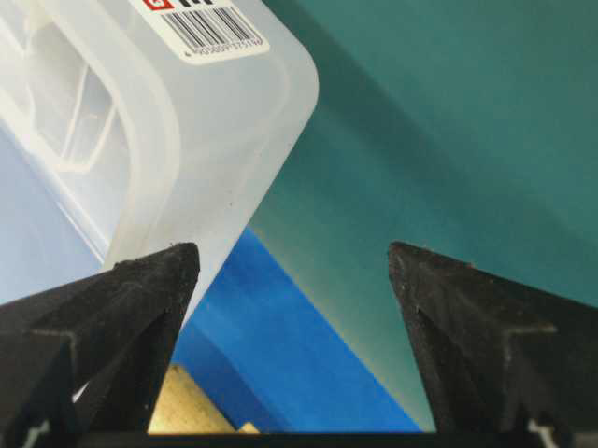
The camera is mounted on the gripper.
What distance is point x=27, y=382 from the camera at (meters)? Digits only.
0.078
Find the distance between point x=557, y=105 and the camera. I need it in meters. Digits only.
0.206
What's the z-distance of point x=510, y=397 from the camera (meters)? Digits only.
0.088
What's the depth to point x=439, y=422 (meters)? Digits only.
0.122
What distance is point x=249, y=278 from the camera at (meters)? Digits only.
0.373
